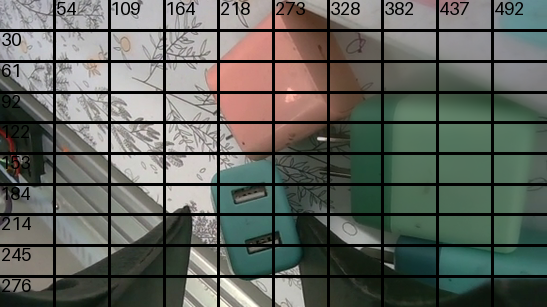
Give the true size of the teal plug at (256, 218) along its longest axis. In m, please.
0.041 m

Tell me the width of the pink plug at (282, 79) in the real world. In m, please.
0.048 m

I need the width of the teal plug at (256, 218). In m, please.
0.026 m

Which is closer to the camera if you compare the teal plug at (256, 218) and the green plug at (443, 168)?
The green plug

